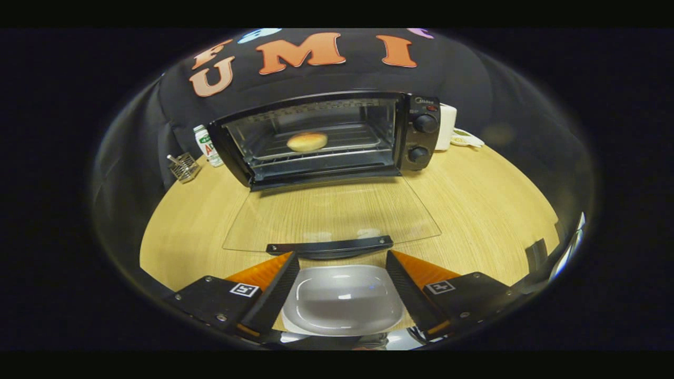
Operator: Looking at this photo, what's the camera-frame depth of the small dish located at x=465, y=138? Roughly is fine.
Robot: Approximately 44 cm.
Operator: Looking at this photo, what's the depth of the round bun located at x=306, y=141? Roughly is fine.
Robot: Approximately 27 cm.
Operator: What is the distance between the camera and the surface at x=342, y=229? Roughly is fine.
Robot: Approximately 25 cm.
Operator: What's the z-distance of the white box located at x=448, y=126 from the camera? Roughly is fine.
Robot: Approximately 33 cm.
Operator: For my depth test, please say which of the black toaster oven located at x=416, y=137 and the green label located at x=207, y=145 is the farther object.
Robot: The green label.
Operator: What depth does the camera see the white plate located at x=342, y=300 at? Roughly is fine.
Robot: Approximately 17 cm.
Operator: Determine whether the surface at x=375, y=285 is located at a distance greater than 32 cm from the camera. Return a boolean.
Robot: False
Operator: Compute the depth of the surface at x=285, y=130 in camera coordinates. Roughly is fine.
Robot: Approximately 41 cm.
